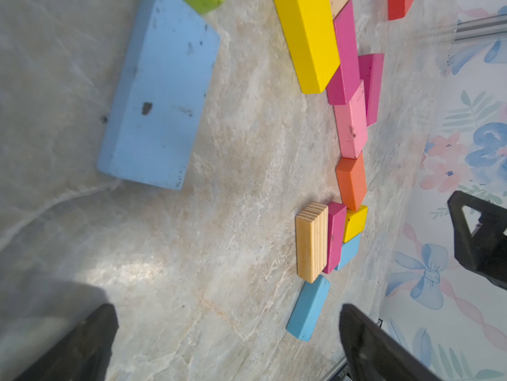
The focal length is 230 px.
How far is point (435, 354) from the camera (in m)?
0.524
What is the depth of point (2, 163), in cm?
6.6
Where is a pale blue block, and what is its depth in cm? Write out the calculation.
Location: (159, 90)
Edge pixels: (120, 75), (205, 97)
Size in pixels = √((205 − 120)² + (97 − 75)²) = 88 px
True size ≈ 3.0 cm
Distance from the camera = focal length × true size ÷ size in pixels = 230 × 3.0 ÷ 88 = 7.8 cm
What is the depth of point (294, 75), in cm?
15.0
